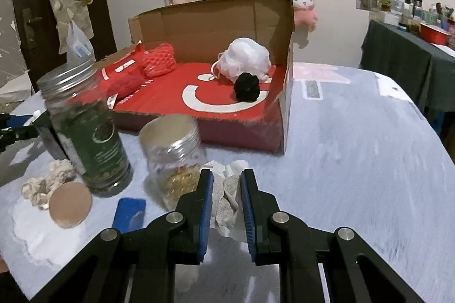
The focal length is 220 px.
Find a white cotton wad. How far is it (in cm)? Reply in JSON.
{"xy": [245, 55], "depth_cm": 32.7}
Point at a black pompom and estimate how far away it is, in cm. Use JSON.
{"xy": [247, 85], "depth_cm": 28.7}
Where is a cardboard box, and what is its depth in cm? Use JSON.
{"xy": [201, 30], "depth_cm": 41.9}
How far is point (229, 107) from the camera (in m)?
0.290
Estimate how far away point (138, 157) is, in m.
0.225
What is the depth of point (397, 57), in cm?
65.0
